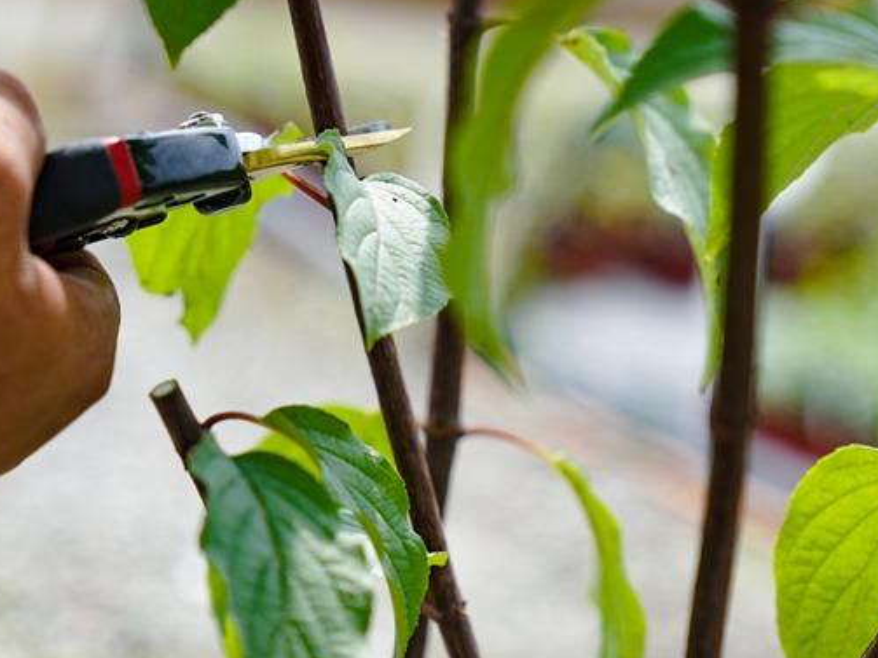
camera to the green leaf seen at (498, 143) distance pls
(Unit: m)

Approximately 0.783 meters.

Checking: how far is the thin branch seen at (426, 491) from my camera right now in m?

1.101 meters, roughly.

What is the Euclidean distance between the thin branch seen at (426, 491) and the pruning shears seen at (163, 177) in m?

Straight line: 0.195 meters.

